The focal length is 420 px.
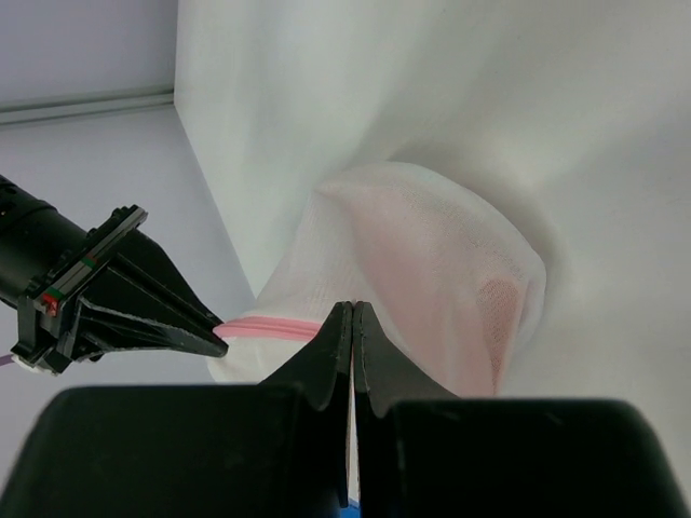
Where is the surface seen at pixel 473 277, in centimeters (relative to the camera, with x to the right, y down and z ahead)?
(6.3, 0.9, 21.8)

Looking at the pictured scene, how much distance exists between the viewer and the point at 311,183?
16.13 inches

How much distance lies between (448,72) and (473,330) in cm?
14.2

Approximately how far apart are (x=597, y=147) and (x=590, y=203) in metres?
0.025

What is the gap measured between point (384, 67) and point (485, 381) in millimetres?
204

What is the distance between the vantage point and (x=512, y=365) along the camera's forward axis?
262mm

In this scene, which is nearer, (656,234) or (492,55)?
(656,234)

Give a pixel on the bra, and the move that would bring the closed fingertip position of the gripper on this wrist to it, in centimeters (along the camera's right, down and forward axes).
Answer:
(432, 264), offset (4.1, -1.6, 7.1)

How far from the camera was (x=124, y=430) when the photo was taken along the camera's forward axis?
32mm

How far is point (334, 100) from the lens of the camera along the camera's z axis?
0.335 meters

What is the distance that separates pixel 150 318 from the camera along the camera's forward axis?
0.225 m

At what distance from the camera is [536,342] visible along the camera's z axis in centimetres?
24.1

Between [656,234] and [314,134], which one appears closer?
[656,234]

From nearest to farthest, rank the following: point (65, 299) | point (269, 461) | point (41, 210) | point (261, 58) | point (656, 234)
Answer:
point (269, 461) → point (656, 234) → point (65, 299) → point (41, 210) → point (261, 58)

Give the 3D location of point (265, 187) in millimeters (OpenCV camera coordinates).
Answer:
(-104, -88, 509)

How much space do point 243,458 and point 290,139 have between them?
412mm

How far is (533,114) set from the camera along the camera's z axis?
0.201m

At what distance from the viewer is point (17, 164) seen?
654 millimetres
